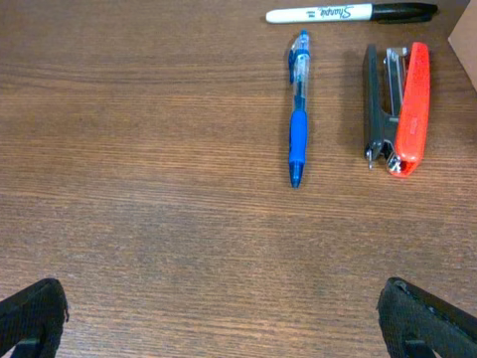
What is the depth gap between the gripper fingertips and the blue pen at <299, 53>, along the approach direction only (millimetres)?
About 199 mm, forward only.

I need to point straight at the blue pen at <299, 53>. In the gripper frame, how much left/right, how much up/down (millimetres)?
Move the gripper 57 mm right and 50 mm up.

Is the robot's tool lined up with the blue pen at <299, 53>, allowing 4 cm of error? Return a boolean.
false

